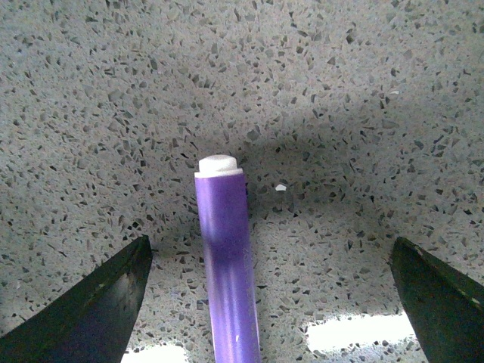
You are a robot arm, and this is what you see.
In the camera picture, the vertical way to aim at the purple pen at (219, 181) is up.
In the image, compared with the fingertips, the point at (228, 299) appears lower.
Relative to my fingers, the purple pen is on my left.
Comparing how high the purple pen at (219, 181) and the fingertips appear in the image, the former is higher.
